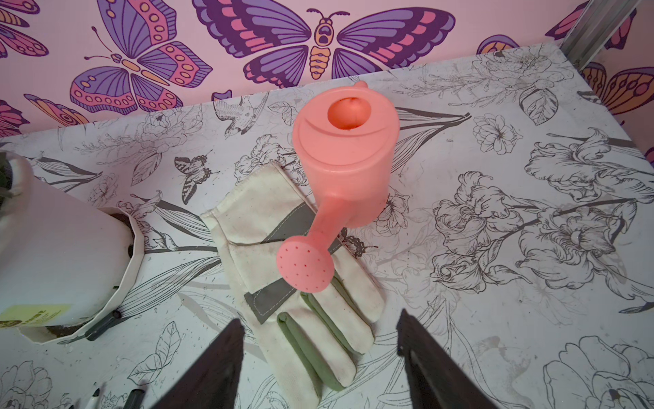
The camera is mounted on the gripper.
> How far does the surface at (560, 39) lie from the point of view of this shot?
36.7 centimetres
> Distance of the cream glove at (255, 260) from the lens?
27.5 centimetres
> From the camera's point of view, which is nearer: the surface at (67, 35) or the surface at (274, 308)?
the surface at (274, 308)
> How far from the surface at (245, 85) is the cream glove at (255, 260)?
31.6 centimetres
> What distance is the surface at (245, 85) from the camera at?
43.0 centimetres
